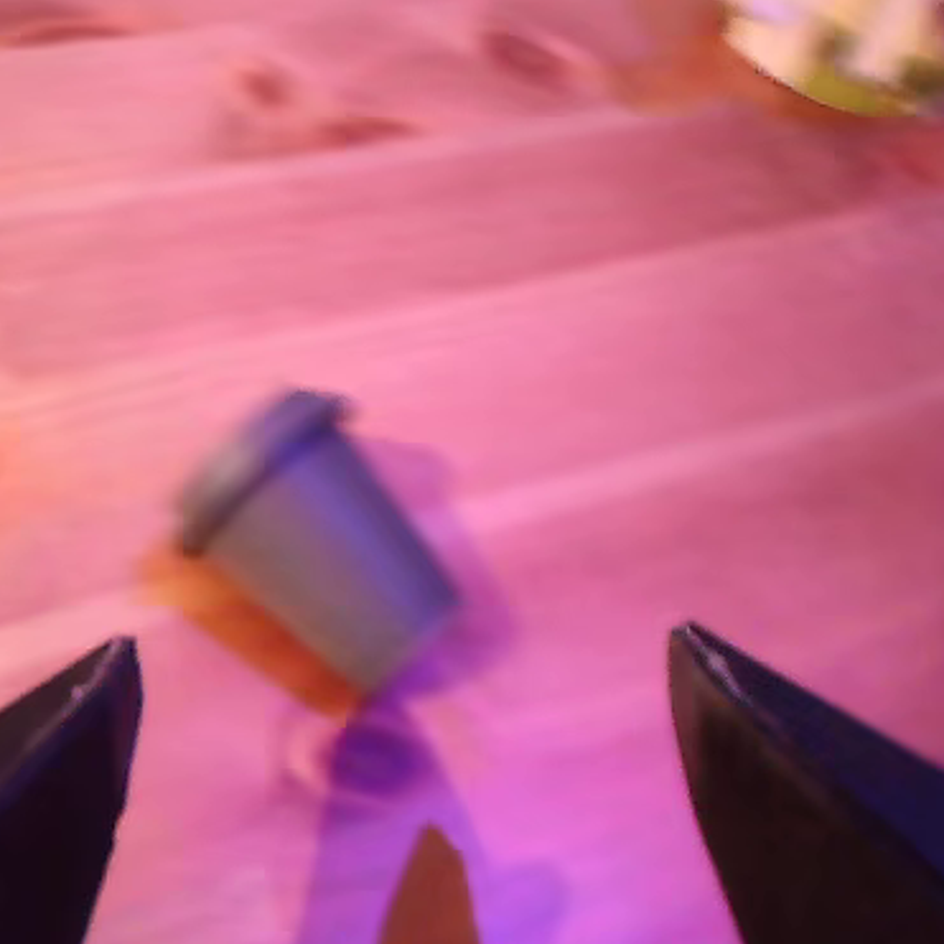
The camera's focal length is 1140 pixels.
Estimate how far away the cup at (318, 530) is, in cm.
17.0
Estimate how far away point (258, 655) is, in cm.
18.4
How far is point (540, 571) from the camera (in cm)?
20.1
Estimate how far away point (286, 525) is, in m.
0.168
